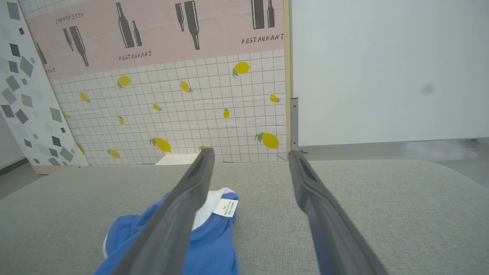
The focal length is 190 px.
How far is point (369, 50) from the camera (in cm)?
86.3
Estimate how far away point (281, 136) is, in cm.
92.0
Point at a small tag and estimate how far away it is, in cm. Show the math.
Position in the image: (224, 209)
Opposite edges: (217, 204), (235, 210)
Span in the image = √((235 − 217)² + (210 − 204)²) = 19 px
True span ≈ 2.3 cm
Distance from the camera = focal length × true span / span in the image = 190 × 2.3 / 19 = 23.0 cm
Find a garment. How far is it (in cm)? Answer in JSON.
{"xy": [211, 259], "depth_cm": 18.9}
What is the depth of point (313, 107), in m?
1.005
